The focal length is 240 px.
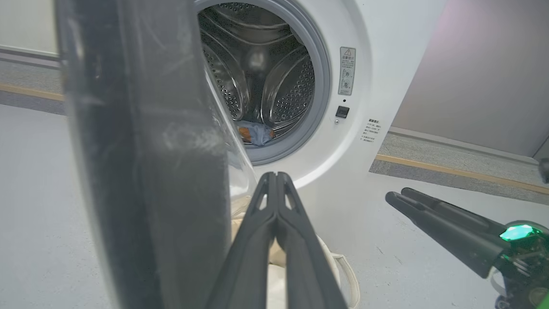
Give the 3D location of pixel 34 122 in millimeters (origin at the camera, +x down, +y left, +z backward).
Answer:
(-162, 1208, -1171)

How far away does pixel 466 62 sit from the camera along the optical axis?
111.3 cm

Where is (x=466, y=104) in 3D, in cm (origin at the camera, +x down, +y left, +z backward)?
(-27.1, -104.1, -121.3)

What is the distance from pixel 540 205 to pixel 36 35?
2978 millimetres

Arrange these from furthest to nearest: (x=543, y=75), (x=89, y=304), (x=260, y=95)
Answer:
(x=543, y=75) → (x=260, y=95) → (x=89, y=304)

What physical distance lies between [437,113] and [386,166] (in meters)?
0.446

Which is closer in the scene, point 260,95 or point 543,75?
point 260,95

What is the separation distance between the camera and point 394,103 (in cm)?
41.3

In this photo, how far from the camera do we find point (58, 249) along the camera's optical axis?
0.630 metres

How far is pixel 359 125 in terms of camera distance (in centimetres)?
44.1

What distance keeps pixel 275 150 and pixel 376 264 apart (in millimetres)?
537

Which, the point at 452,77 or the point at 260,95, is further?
the point at 452,77

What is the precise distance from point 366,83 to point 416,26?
0.110 m

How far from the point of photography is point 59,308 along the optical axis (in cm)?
51.3

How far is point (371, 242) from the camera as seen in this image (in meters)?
0.820

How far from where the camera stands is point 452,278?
2.405ft

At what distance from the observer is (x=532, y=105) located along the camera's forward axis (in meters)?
1.141
